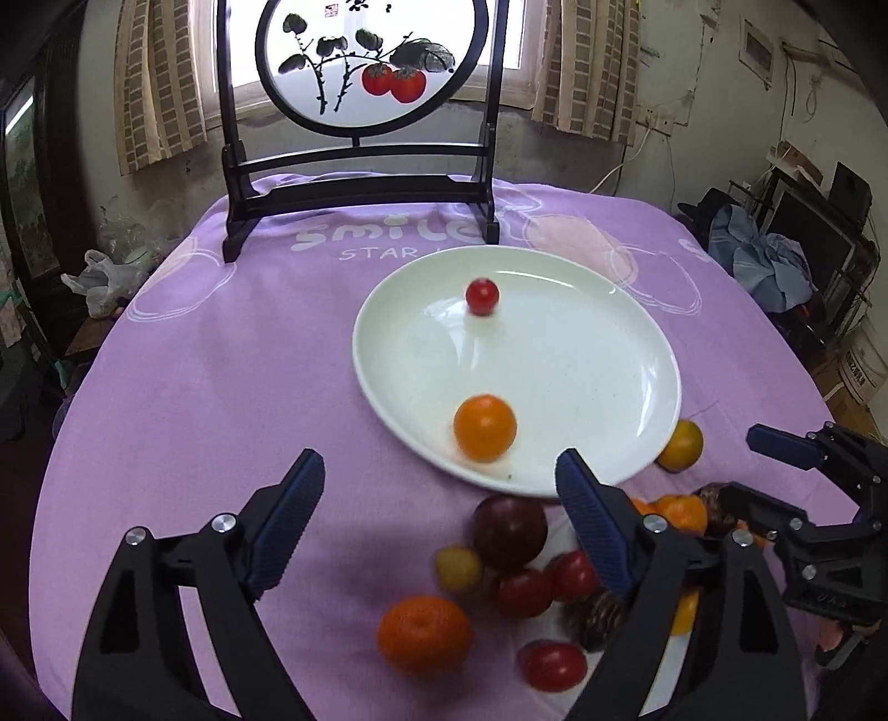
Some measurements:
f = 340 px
### If this shot were printed on clear film and looked at from the back, would the orange fruit located at x=484, y=427 appear on the left or right of the yellow-orange fruit located at x=680, y=445?
Right

### Scanning the photo from its left edge to its right, does the centre come after or before the yellow-orange fruit located at x=680, y=445?
Before

### The white plate located at x=611, y=355 should sit in the middle of the final image. Adding canvas is not allowed, only trimming: which side, right or left?
Left

### Would the white plate located at x=611, y=355 sit on the left once the photo is rotated through 180 degrees?
Yes

### If a gradient fades the image to black at its top edge, which of the small red tomato located at x=482, y=297 or the orange fruit located at x=484, y=427 would be dimmed more?
The small red tomato

